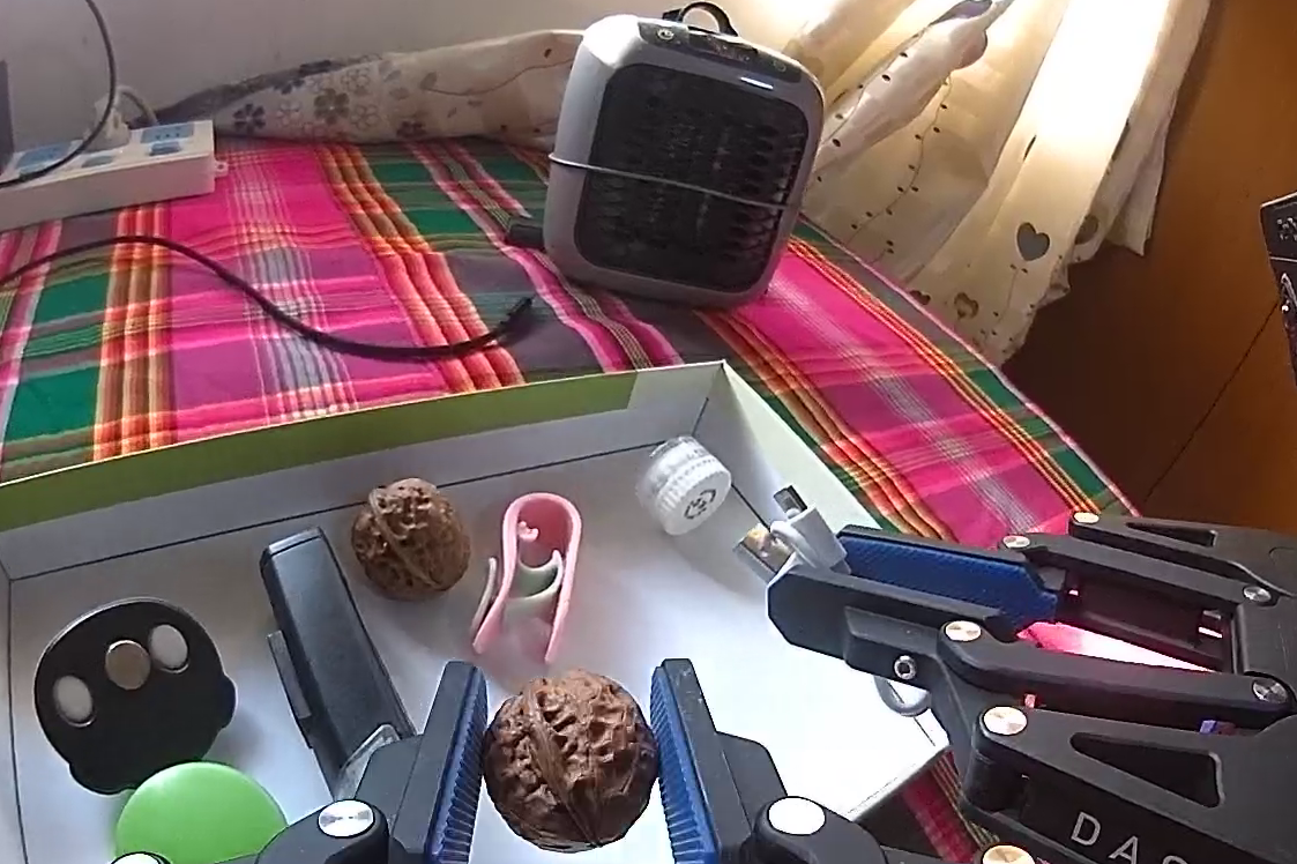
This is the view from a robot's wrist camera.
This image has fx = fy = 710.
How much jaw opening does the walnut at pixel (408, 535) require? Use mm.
28 millimeters.
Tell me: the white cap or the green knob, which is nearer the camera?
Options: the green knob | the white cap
the green knob
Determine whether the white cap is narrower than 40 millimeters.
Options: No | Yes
Yes
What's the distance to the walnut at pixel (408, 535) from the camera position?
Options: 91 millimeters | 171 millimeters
171 millimeters
